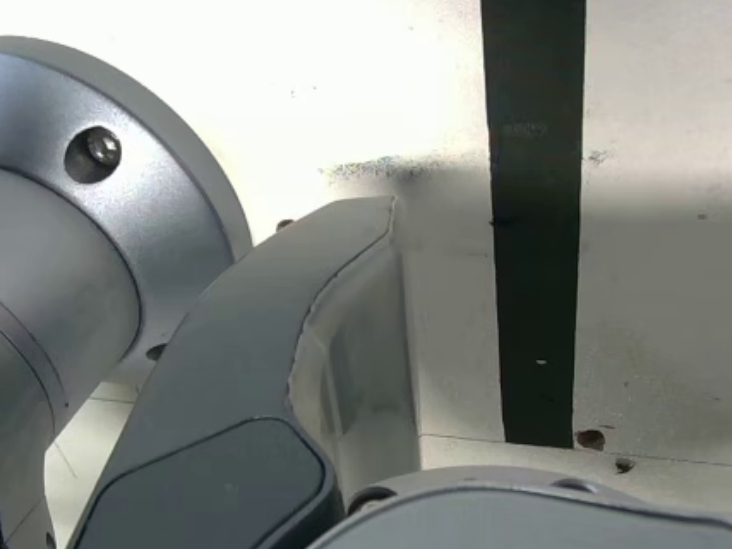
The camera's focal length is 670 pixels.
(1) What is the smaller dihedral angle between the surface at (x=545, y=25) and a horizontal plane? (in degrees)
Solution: 0
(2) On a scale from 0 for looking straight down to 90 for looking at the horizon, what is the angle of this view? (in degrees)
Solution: 40
